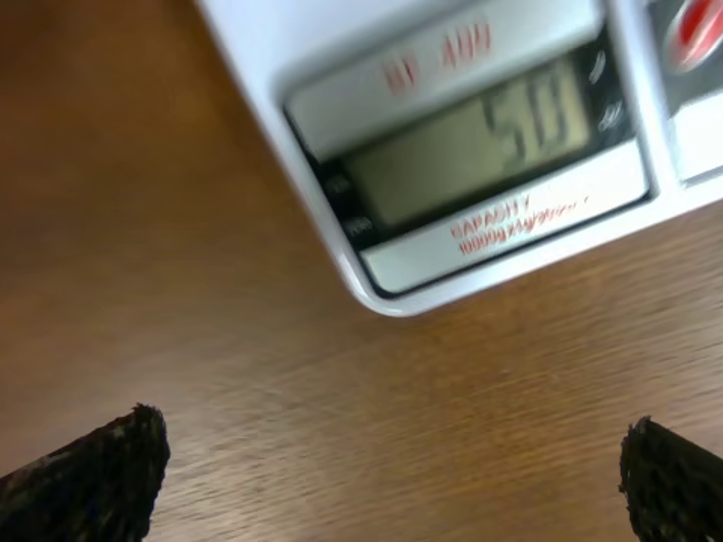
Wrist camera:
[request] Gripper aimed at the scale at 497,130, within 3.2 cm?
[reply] No
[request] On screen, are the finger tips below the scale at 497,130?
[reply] Yes
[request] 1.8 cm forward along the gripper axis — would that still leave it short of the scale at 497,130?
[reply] Yes
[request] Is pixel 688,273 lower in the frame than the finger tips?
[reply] No
